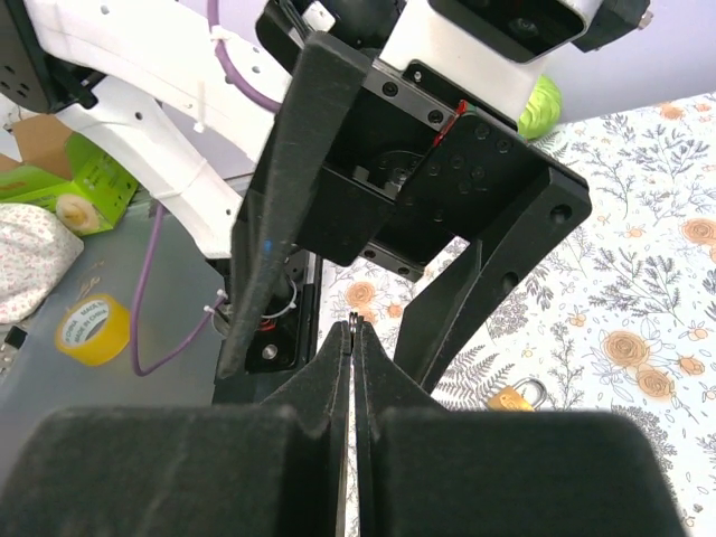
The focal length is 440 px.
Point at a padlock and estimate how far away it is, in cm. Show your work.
Location: (508, 399)
Edges: (497, 394), (546, 394)
Size in the image = 546 − 497 = 49 px
Real size ≈ 4.9 cm
Distance = focal length × real size ÷ size in the image = 440 × 4.9 ÷ 49 = 44.0 cm
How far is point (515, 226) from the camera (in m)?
0.16
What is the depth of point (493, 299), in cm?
17.4
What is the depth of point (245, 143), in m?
0.31
